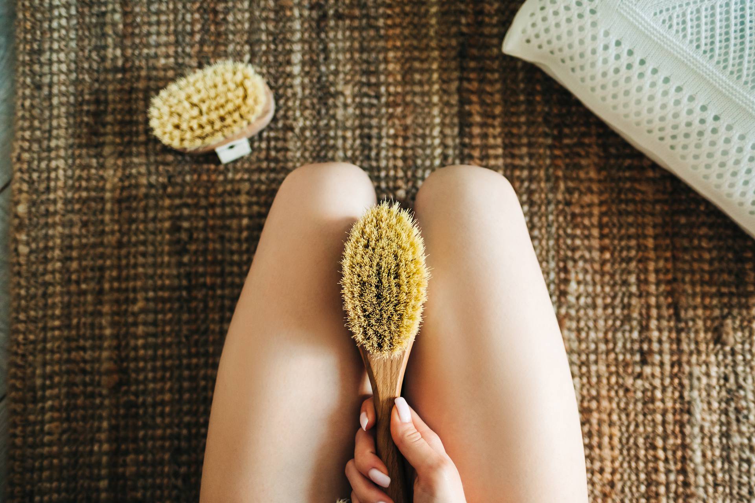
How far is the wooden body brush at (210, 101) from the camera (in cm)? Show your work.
Edge pixels: (152, 132), (267, 85)
Physical size across the line of sight ≈ 18.0 cm
Apparent size = √((267 - 152)² + (132 - 85)²) = 124 px
Focal length ≈ 450 px
Distance from the camera = focal length × physical size / apparent size = 450 × 18.0 / 124 = 65.3 cm
